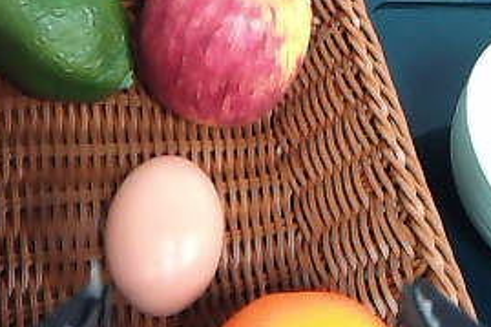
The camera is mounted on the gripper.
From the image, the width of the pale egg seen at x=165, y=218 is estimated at 43 millimetres.
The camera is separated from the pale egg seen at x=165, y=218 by 299 millimetres.
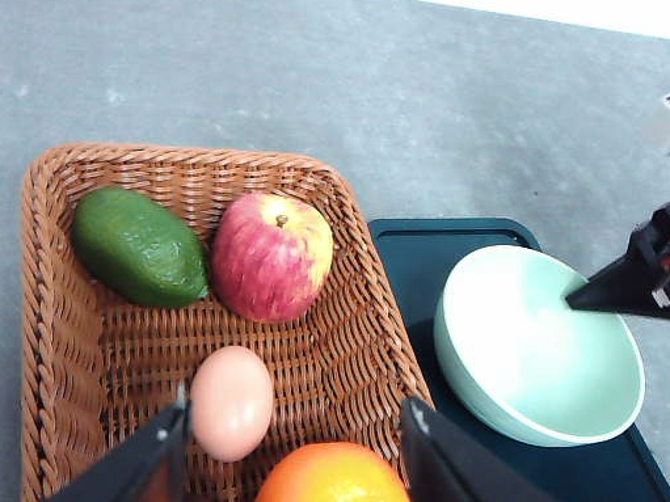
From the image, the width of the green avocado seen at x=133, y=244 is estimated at 54 millimetres.
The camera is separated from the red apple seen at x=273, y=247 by 325 millimetres.
